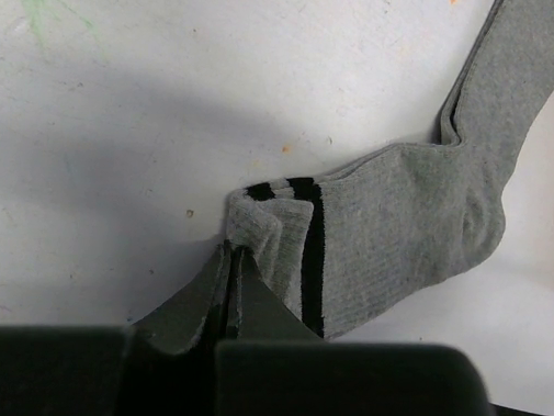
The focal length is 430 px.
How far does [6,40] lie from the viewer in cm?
10.0

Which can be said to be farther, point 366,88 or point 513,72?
point 513,72

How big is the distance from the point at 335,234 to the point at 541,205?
0.664 feet

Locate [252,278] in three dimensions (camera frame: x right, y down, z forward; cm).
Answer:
(-0.6, 1.8, 11.0)

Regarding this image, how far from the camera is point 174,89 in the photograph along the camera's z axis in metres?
0.129

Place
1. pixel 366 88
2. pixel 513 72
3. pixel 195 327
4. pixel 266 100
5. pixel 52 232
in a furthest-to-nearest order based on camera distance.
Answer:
1. pixel 513 72
2. pixel 366 88
3. pixel 266 100
4. pixel 52 232
5. pixel 195 327

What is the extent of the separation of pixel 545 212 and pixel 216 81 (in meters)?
0.276

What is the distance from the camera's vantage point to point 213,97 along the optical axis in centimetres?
13.7

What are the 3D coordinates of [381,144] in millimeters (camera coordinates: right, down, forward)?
(45, -28, 190)

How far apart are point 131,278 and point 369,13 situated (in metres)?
0.131

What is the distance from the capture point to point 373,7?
0.548 ft

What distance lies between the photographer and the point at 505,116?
0.770ft

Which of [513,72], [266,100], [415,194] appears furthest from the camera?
[513,72]

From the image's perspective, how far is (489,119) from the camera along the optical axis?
0.227 meters

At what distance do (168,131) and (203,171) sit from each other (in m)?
0.019

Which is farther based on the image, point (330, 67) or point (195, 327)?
point (330, 67)

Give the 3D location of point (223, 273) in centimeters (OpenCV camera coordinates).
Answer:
(-1.4, 1.7, 11.3)

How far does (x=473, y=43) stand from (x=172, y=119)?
0.519 feet

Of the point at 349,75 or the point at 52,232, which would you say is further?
the point at 349,75

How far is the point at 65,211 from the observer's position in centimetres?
11.9

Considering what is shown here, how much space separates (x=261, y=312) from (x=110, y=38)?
84 mm

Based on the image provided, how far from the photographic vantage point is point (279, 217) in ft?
0.507

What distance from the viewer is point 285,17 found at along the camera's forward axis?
14.5 cm
